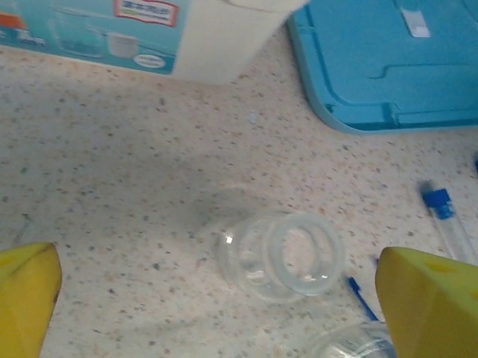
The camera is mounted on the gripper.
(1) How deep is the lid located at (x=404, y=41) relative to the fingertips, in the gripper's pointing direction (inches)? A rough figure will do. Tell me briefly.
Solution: It's 10 in.
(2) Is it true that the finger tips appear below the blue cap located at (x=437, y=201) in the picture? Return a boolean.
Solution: True.
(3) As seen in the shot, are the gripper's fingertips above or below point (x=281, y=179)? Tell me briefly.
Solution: In the shot, the gripper's fingertips are below point (x=281, y=179).
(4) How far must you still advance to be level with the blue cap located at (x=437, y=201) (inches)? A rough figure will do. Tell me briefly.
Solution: About 6 in.
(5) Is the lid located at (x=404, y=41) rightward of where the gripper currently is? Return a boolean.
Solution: True
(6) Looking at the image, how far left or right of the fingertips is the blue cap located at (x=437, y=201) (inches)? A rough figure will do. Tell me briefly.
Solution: It comes to 6 in right.
